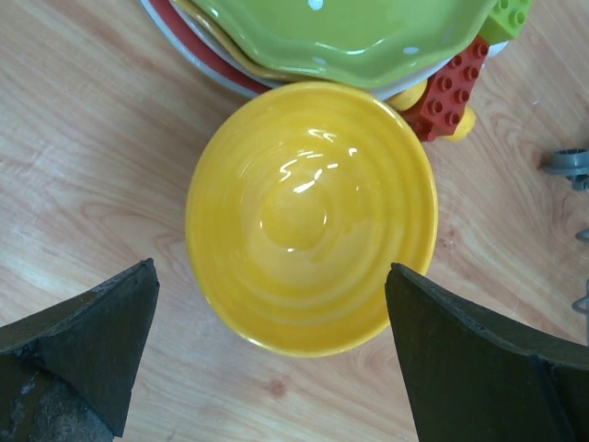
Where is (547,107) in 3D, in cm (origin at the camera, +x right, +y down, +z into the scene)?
(20.8, -9.4, 33.7)

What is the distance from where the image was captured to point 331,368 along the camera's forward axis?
29.0 centimetres

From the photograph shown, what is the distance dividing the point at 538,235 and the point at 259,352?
0.266 metres

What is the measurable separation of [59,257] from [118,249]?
30 mm

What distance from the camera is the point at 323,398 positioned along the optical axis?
0.291 m

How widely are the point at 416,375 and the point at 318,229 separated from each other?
0.335ft

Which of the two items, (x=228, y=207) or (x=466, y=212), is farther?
(x=466, y=212)

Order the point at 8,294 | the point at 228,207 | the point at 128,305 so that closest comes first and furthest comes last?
the point at 128,305 < the point at 228,207 < the point at 8,294

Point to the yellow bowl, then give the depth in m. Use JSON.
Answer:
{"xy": [309, 211], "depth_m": 0.207}

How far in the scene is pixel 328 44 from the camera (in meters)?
0.181

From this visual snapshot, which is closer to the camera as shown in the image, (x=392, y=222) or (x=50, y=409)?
(x=50, y=409)

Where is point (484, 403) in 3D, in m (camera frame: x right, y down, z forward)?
(0.039, 0.038, 0.083)

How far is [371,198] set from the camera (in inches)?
8.27

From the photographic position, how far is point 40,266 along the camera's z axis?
205 mm

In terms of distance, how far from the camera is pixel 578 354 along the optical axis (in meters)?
0.074

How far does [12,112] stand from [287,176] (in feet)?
0.461

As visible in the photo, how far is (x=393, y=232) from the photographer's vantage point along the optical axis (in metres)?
0.213

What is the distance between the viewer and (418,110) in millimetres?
255
